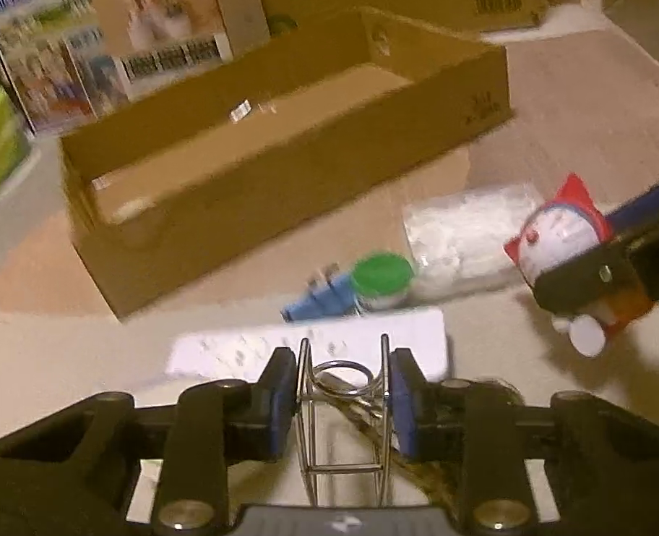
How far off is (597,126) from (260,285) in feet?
0.951

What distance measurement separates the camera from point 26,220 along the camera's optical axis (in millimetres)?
472

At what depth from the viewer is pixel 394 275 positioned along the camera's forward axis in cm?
26.3

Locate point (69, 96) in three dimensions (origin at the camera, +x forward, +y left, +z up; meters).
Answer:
(0.620, 0.342, 0.217)

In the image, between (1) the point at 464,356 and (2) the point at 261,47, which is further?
(2) the point at 261,47

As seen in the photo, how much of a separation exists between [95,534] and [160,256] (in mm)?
278

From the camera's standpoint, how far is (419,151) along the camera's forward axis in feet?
1.255

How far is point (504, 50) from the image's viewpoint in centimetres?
37.6

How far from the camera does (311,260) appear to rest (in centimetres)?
33.7

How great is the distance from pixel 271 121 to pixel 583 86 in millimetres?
299

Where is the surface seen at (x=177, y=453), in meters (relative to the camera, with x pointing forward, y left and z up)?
(0.079, 0.024, -0.029)

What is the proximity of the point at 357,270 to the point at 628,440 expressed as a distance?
0.646 feet

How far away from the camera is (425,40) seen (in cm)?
45.8

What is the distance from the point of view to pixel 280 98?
535mm

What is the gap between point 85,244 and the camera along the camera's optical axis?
29.2cm

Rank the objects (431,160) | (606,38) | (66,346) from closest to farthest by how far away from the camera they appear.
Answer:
(66,346), (431,160), (606,38)

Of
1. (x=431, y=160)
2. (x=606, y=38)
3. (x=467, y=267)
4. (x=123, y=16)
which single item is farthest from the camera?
(x=606, y=38)

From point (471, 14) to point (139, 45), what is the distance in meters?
0.374

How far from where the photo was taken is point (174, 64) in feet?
1.638

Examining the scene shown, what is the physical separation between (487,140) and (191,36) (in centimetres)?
29.7

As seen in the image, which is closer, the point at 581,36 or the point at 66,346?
the point at 66,346

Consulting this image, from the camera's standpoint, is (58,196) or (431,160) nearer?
(431,160)

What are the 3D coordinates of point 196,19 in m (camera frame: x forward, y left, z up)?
(0.466, 0.129, 0.234)
